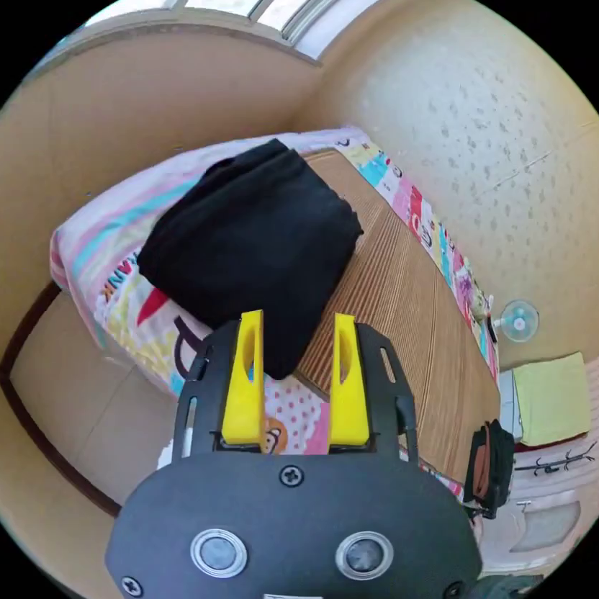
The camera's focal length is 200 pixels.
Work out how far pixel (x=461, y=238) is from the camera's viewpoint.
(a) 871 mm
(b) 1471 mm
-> b
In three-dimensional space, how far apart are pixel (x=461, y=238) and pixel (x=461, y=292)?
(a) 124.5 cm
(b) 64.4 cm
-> b
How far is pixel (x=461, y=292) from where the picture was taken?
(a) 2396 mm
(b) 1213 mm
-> b
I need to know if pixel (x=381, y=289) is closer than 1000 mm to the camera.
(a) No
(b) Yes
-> b
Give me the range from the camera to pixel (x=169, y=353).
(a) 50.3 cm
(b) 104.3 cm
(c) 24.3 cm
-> c
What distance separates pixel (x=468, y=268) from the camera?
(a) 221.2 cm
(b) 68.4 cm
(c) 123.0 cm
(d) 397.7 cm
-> c
